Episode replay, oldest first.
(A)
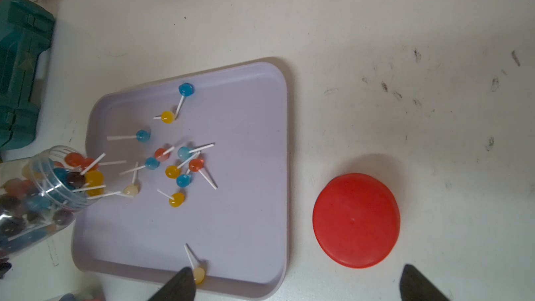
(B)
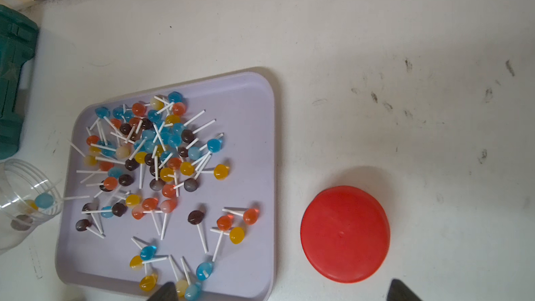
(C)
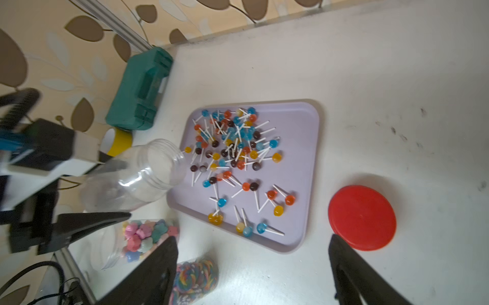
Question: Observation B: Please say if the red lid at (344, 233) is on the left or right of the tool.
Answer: Right.

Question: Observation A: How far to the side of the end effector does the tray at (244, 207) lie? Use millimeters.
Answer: Left: 51 millimetres.

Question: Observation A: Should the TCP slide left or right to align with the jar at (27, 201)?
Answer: Left.

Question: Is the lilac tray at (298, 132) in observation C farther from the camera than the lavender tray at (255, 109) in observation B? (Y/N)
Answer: Y.

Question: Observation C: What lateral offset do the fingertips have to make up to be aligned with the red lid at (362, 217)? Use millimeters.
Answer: Right: 126 millimetres.

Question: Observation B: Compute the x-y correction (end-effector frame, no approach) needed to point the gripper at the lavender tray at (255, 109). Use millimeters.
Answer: Left: 24 millimetres and up: 30 millimetres.

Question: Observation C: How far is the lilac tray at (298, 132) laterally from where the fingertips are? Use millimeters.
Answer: Right: 80 millimetres.

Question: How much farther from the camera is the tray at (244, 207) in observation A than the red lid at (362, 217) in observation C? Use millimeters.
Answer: 41 millimetres.

